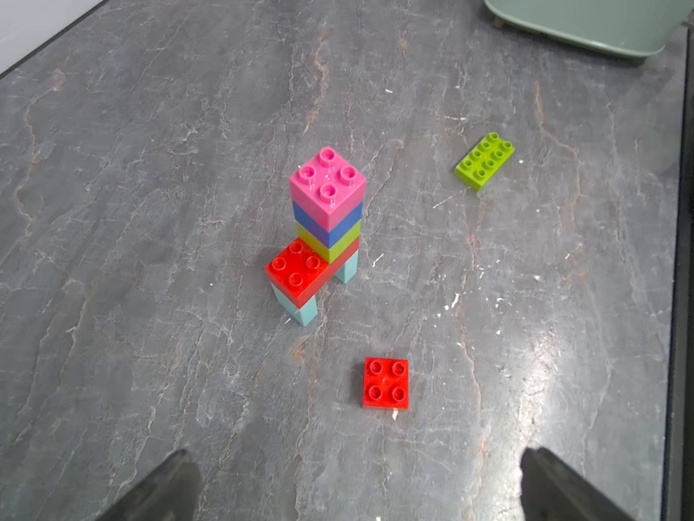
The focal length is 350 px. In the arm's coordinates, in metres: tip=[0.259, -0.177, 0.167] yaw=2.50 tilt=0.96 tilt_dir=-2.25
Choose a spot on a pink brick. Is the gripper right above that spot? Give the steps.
Pink brick: pixel (326, 183)
Where the gripper would land: (349, 461)
Error right in the image ≈ -0.015 m
Error up in the image ≈ 0.126 m
Image right, in the arm's axes = (cos(yaw), sin(yaw)) = (cos(2.50), sin(2.50)) = (-0.801, 0.598)
Image up, in the arm's axes = (-sin(yaw), cos(yaw)) = (-0.598, -0.801)
Move = error right × image right + error up × image up = -0.015 × (-0.801, 0.598) + 0.126 × (-0.598, -0.801) = (-0.063, -0.110) m
New position = tip + move = (0.259, -0.177) + (-0.063, -0.110) = (0.196, -0.287) m
Distance to move = √((-0.063)² + (-0.110)²) = 0.127 m
Lined up (within 0.02 m)? 0.127 ≥ 0.02, so no
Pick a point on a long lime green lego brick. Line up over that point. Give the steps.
Long lime green lego brick: pixel (487, 157)
Where the gripper would land: (349, 461)
Error right in the image ≈ 0.137 m
Error up in the image ≈ 0.254 m
Image right, in the arm's axes = (cos(yaw), sin(yaw)) = (cos(2.50), sin(2.50)) = (-0.801, 0.598)
Image up, in the arm's axes = (-sin(yaw), cos(yaw)) = (-0.598, -0.801)
Move = error right × image right + error up × image up = 0.137 × (-0.801, 0.598) + 0.254 × (-0.598, -0.801) = (-0.262, -0.122) m
New position = tip + move = (0.259, -0.177) + (-0.262, -0.122) = (-0.003, -0.299) m
Distance to move = √((-0.262)² + (-0.122)²) = 0.289 m
Lined up already (within 0.02 m)? 0.289 ≥ 0.02, so no
